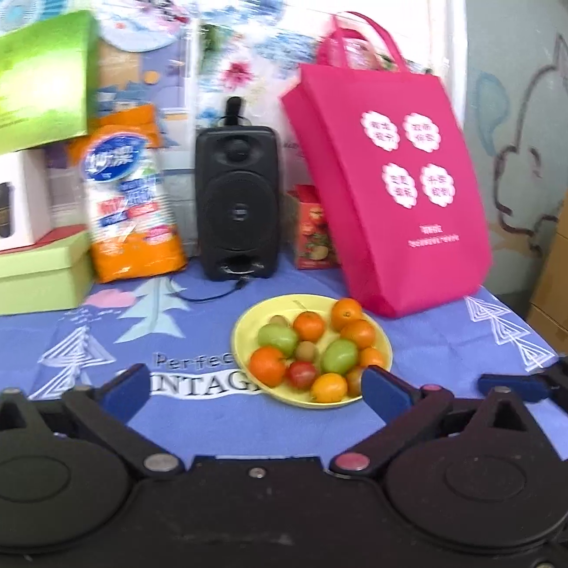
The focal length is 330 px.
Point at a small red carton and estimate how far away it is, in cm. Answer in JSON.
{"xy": [307, 237], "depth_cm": 51.3}
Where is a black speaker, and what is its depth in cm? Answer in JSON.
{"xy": [237, 162], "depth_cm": 43.6}
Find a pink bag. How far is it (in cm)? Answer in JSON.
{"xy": [380, 139], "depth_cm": 45.0}
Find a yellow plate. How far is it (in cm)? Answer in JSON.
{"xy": [244, 336], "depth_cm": 37.9}
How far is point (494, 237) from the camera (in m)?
0.762
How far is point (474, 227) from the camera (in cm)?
47.9
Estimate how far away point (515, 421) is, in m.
0.060
